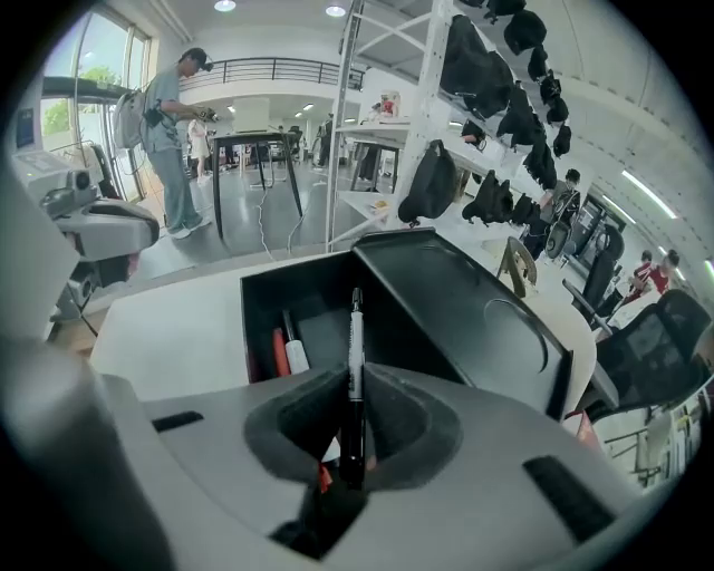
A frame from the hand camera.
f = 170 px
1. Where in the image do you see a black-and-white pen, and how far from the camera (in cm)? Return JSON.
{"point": [357, 336], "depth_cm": 12.7}
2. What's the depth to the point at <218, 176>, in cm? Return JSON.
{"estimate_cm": 85.3}
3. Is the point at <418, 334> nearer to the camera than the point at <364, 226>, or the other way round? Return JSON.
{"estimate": "point at <418, 334>"}
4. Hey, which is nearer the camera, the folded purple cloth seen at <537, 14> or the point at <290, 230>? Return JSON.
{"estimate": null}
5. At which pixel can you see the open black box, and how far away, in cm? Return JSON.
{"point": [258, 323], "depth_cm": 15.0}
